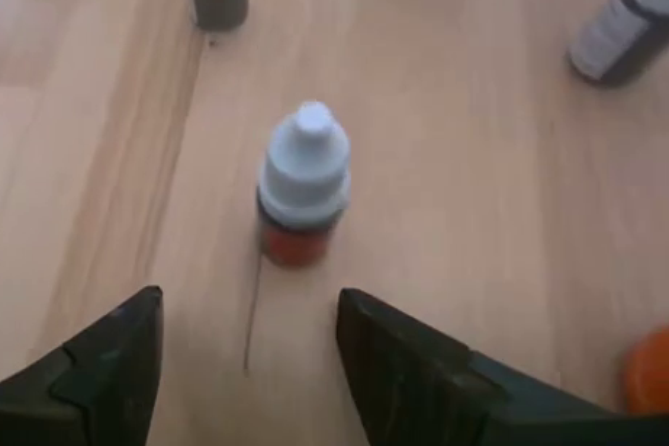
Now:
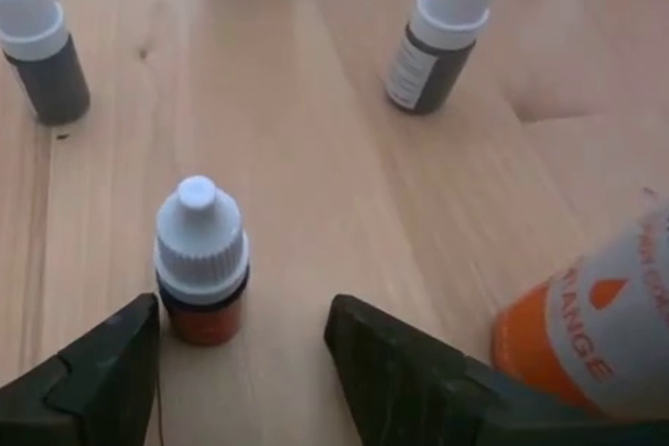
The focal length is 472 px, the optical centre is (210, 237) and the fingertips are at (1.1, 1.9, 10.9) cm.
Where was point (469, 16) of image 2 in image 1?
out of view
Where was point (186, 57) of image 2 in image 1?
out of view
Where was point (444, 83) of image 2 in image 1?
[648, 55]
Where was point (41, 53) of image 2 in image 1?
out of view
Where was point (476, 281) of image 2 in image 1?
[611, 296]
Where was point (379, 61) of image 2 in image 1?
[571, 17]
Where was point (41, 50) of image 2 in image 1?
out of view
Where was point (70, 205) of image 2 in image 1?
[210, 110]
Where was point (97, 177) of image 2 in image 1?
[239, 89]
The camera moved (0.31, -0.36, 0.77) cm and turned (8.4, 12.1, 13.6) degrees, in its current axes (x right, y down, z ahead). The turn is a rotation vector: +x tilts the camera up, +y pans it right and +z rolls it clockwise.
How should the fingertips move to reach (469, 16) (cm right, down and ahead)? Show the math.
Match in image 1: out of view, so can't triangulate
Depth by eye ≈ 11.2 cm
Right of the camera = (x - centre x) × depth / focal length = (469 - 210) × 11.2 / 472 = 6.1 cm
Down from the camera = (y - centre y) × depth / focal length = (16 - 237) × 11.2 / 472 = -5.2 cm
Offset = (right, down, depth) - fingertips = (6.1, -5.2, 11.2) - (1.1, 1.9, 10.9) = (5.0, -7.1, 0.3) cm
Would the fingertips close on that exact spot? no
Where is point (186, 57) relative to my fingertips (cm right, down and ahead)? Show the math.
Match in image 1: out of view, so can't triangulate
Depth by eye ≈ 15.2 cm
Right of the camera = (x - centre x) × depth / focal length = (186 - 210) × 15.2 / 472 = -0.8 cm
Down from the camera = (y - centre y) × depth / focal length = (57 - 237) × 15.2 / 472 = -5.8 cm
Offset = (right, down, depth) - fingertips = (-0.8, -5.8, 15.2) - (1.1, 1.9, 10.9) = (-1.9, -7.7, 4.3) cm
Would the fingertips close on that exact spot? no
